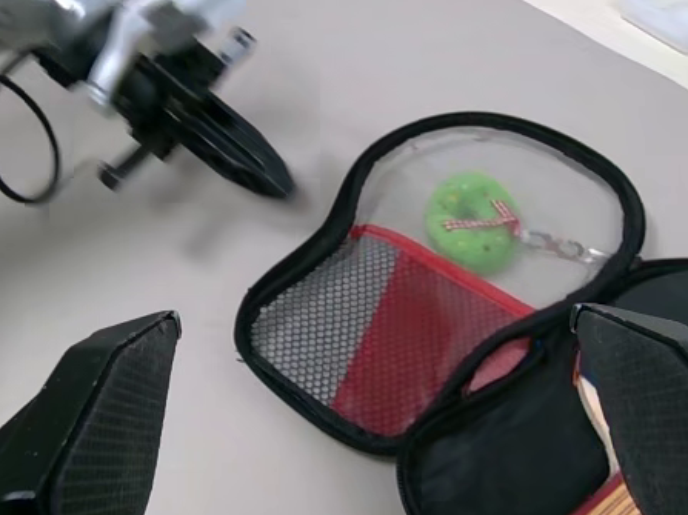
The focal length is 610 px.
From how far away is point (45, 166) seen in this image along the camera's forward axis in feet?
1.32

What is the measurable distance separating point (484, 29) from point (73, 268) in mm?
431

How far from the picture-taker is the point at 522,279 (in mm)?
355

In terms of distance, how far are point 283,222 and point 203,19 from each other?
0.12 metres

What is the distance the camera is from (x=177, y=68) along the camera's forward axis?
328 millimetres

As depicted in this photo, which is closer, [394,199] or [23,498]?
[23,498]

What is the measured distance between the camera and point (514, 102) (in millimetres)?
489

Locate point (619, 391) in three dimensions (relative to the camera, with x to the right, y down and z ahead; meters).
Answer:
(0.042, 0.020, 0.093)

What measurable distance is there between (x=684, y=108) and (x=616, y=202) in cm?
15.7

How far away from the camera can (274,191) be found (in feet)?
1.23

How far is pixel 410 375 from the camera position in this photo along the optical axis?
305 millimetres

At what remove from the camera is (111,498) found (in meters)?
0.07

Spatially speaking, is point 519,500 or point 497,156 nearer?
point 519,500

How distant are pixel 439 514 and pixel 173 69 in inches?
10.12

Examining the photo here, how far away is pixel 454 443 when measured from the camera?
0.28 m

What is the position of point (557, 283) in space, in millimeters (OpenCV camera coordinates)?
(123, 15, 355)

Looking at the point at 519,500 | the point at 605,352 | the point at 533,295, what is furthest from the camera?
the point at 533,295

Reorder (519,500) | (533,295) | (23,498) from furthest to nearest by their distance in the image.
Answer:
(533,295)
(519,500)
(23,498)

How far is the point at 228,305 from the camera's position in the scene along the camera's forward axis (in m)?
0.33

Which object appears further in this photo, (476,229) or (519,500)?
(476,229)

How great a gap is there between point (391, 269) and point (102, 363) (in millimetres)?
282

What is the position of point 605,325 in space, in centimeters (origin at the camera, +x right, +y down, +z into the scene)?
(4.2, 1.1, 9.9)

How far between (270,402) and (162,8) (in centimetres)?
20.3
